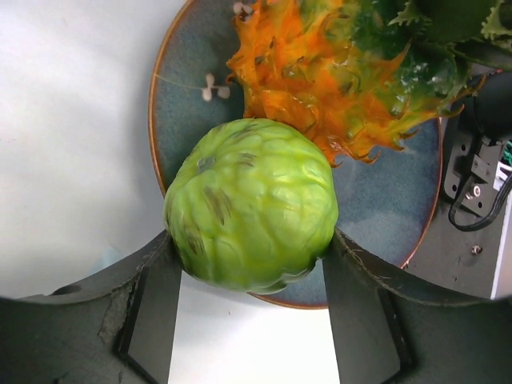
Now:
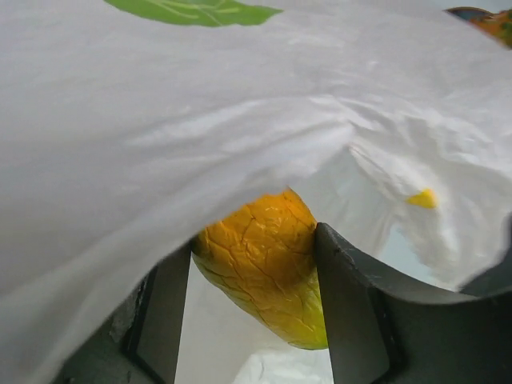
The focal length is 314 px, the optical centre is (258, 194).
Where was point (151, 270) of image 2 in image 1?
on the gripper
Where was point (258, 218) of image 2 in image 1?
moved
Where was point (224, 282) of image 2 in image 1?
moved
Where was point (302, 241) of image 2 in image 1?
moved
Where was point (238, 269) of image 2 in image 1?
moved
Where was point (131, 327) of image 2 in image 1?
on the gripper
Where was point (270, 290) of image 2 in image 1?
moved
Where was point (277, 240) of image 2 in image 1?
moved
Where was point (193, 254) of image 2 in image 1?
on the gripper
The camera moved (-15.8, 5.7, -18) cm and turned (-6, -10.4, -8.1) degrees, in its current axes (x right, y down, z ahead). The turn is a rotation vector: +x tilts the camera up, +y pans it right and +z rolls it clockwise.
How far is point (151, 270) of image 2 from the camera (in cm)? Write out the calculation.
Match in image 1: it moves with the camera, so can't triangulate
Estimated depth ≈ 9.1 cm
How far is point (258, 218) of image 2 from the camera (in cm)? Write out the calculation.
Match in image 1: it moved, so can't triangulate
Estimated depth ≈ 13.6 cm
